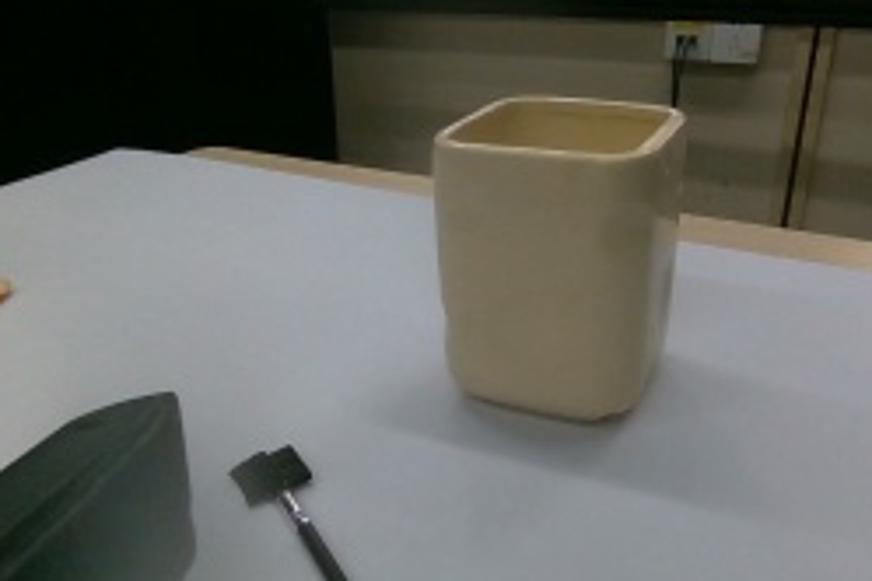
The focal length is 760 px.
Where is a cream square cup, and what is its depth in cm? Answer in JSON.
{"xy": [555, 166], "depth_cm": 25.0}
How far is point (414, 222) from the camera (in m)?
0.512
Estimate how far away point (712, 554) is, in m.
0.242
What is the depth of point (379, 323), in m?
0.386
